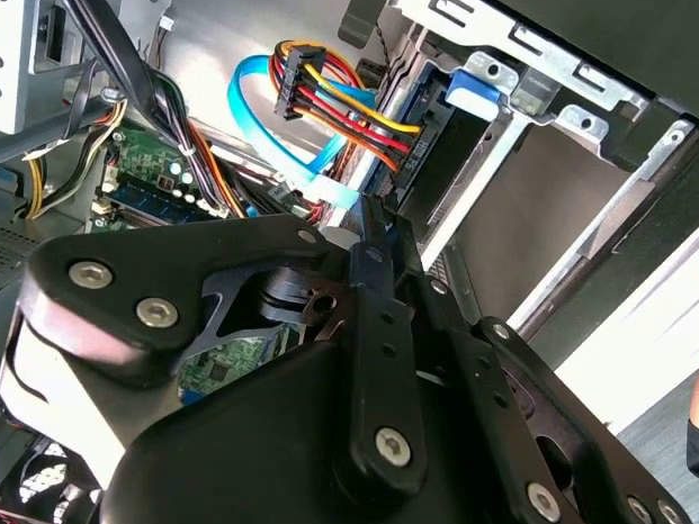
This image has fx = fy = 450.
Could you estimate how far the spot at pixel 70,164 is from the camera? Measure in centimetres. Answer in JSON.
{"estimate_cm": 32.0}
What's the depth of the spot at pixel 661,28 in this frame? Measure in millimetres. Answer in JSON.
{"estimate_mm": 116}
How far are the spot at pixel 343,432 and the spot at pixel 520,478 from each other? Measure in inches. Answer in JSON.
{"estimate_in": 1.1}
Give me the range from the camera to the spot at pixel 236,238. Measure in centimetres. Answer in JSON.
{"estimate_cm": 9.8}
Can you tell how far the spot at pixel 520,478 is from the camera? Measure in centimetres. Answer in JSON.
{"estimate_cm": 6.7}
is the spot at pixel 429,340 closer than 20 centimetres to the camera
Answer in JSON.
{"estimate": true}
